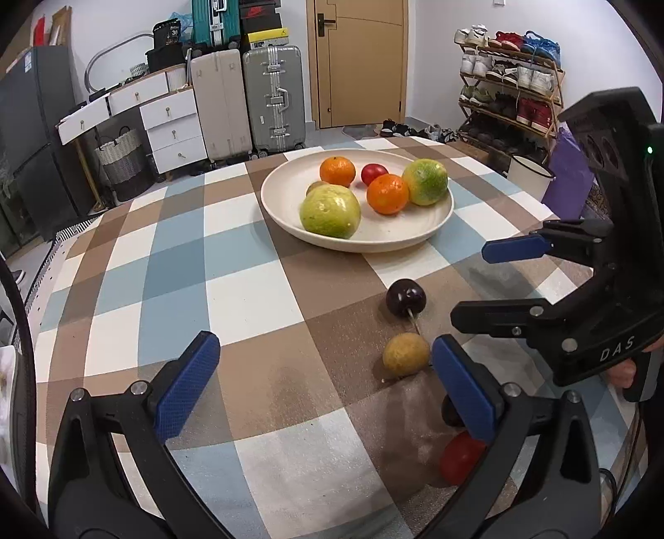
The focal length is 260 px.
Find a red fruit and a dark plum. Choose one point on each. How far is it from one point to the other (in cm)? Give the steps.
Red fruit: at (459, 458), depth ~ 7.8 cm
Dark plum: at (406, 297), depth ~ 15.5 cm
Difference across the image ~ 6.9 cm
Depth difference = 15.5 - 7.8 = 7.7 cm
Distance = sqrt(difference across the image**2 + depth difference**2) = sqrt(6.9**2 + 7.7**2) = 10.3 cm
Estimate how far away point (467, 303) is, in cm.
12.3
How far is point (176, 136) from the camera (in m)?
1.220
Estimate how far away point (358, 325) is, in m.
0.165
